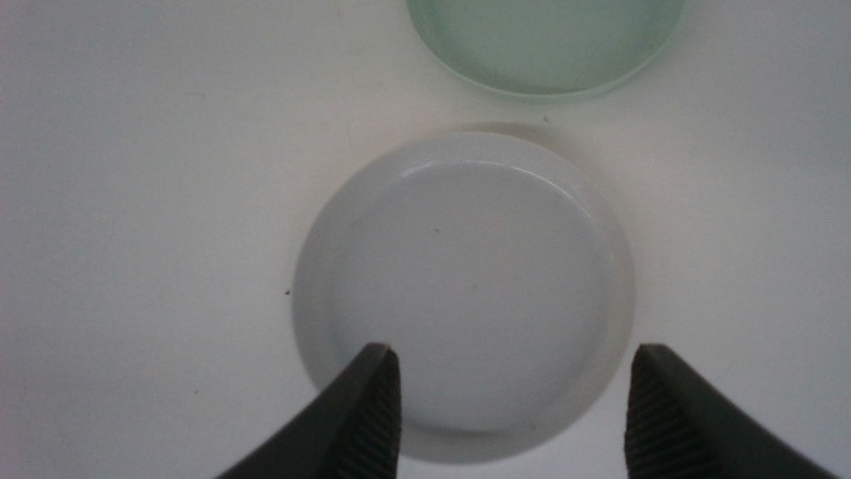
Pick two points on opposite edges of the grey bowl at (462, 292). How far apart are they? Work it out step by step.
True span ~ 18.5 cm
Edge pixels: (334, 194), (600, 391)
Span in the image = sqrt((600 - 334)**2 + (391 - 194)**2) = 331 px
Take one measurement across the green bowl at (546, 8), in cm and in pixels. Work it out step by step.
True span ~ 17.0 cm
Edge pixels: (413, 20), (676, 20)
Span in the image = 676 - 413 = 263 px
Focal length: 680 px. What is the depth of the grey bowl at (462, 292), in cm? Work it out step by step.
Depth = focal length * true span / span in the image = 680 * 18.5 / 331 = 38.0 cm
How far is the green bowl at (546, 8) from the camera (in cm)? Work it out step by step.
Depth = focal length * true span / span in the image = 680 * 17.0 / 263 = 44.0 cm
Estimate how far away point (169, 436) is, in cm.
35.8
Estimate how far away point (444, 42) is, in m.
0.450
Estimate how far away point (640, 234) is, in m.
0.384
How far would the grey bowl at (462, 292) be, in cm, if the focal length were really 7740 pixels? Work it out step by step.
Depth = focal length * true span / span in the image = 7740 * 18.5 / 331 = 432.6 cm
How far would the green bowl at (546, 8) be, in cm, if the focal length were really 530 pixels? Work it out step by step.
Depth = focal length * true span / span in the image = 530 * 17.0 / 263 = 34.3 cm
